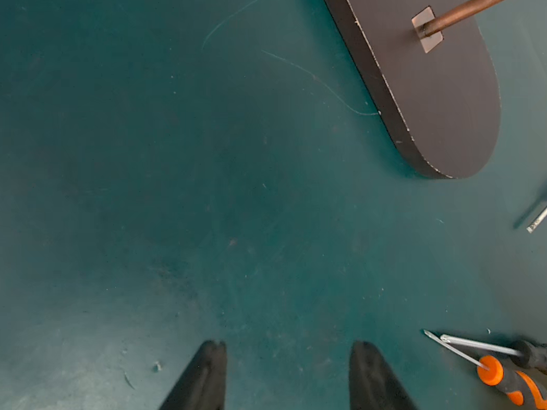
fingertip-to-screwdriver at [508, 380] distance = 277 millimetres
